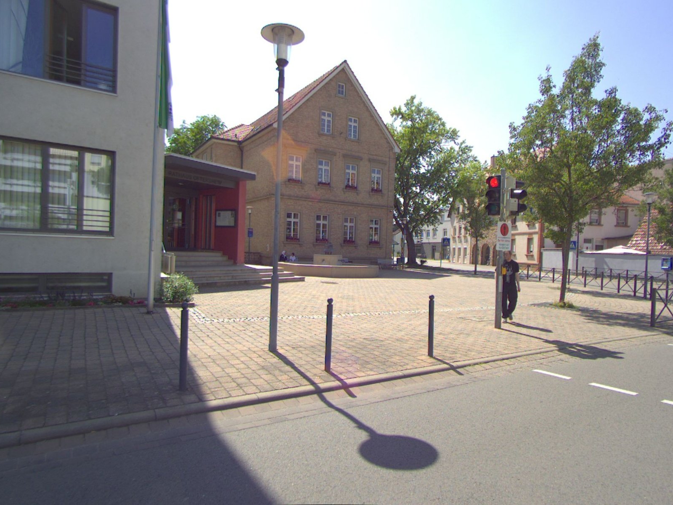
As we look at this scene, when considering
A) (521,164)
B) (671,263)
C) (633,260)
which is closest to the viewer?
(521,164)

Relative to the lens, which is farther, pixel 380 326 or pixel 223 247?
pixel 223 247

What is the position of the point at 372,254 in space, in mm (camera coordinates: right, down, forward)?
(3003, 139, 34648)

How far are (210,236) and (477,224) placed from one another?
73.2ft

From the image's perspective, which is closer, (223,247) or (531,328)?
(531,328)

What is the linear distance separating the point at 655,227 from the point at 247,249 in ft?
94.0

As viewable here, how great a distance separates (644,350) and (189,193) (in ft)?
55.9

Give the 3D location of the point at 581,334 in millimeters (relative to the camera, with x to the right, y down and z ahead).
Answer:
(4810, 1546, 8210)

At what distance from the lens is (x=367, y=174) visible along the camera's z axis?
112 ft

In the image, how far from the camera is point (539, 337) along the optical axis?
7.78 m

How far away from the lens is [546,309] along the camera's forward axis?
11.7 metres

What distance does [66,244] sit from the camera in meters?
9.26

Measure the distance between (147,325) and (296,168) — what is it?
25205mm

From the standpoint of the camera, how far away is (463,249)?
214ft

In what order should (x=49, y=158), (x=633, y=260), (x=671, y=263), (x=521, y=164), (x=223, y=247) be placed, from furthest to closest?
(x=633, y=260), (x=671, y=263), (x=223, y=247), (x=521, y=164), (x=49, y=158)

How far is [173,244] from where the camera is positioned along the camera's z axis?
18.1 meters

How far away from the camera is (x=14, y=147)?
9.13 meters

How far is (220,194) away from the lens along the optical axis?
17990 millimetres

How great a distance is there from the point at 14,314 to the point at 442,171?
4335 centimetres

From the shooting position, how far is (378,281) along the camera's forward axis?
17.9m

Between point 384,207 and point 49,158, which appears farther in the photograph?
point 384,207

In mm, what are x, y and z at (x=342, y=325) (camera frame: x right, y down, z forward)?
(109, 1366, 8098)

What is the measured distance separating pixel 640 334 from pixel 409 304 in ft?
16.6
